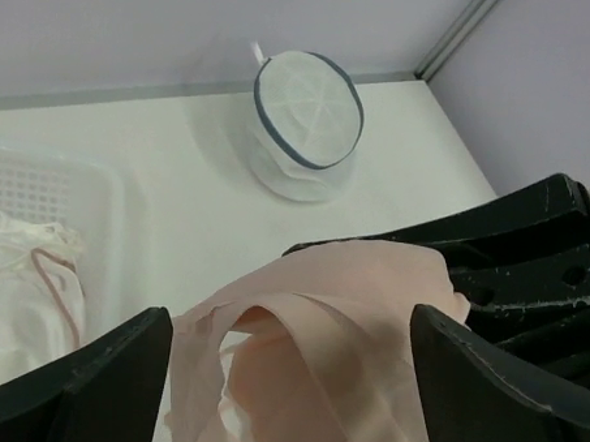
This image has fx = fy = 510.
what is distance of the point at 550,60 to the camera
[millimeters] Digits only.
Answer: 843
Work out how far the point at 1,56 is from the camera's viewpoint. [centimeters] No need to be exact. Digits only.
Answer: 58
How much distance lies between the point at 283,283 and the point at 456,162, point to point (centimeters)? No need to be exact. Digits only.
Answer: 81
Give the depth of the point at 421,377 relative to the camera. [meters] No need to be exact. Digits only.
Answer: 0.14
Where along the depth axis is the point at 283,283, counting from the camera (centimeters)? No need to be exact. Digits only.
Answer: 17
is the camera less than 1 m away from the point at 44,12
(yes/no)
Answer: Yes.
